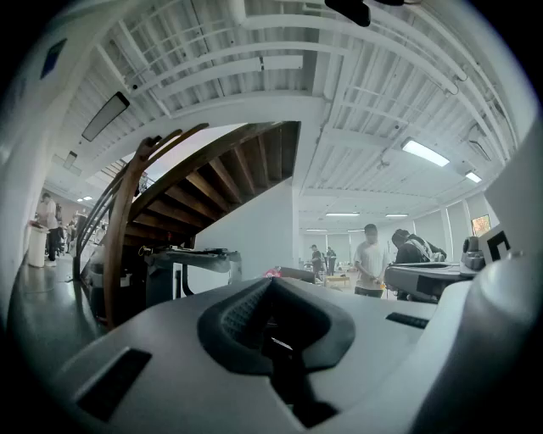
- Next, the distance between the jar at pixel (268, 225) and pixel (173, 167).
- not found
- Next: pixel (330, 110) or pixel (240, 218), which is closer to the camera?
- pixel (330, 110)
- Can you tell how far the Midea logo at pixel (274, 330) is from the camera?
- not found
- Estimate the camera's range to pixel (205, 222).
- 2.28 metres
